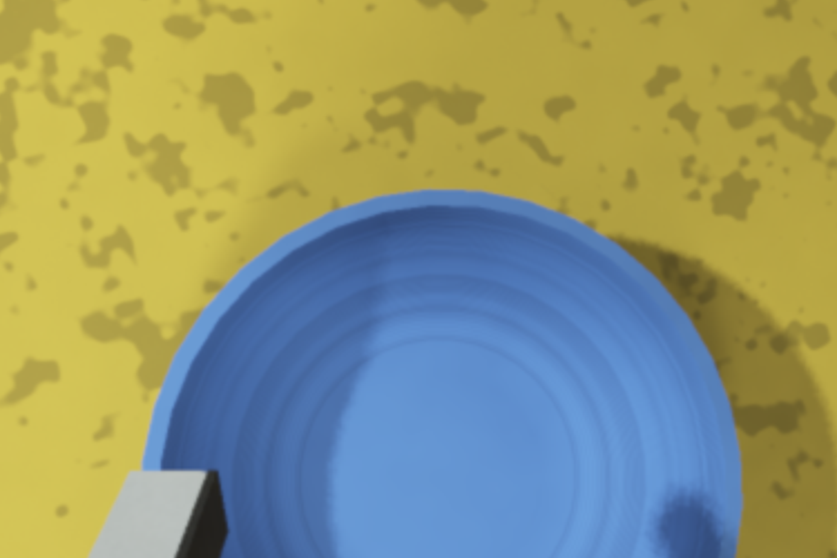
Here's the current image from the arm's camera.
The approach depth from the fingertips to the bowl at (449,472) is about 2.6 inches.
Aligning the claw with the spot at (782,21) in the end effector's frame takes 2.5 inches to the right and 0.8 inches up.
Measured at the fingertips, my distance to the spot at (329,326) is 3.5 inches.
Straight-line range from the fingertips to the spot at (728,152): 5.1 inches.
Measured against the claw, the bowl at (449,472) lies left.
